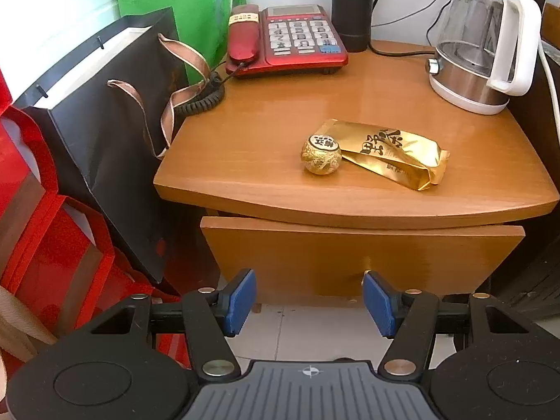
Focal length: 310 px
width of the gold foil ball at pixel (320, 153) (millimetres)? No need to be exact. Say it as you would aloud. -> Thirty-six millimetres
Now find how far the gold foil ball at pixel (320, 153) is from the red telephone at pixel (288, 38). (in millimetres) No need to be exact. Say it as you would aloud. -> Two hundred fifty-four millimetres
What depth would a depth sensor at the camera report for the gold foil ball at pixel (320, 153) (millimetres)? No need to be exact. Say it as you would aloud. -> Two hundred sixty-nine millimetres
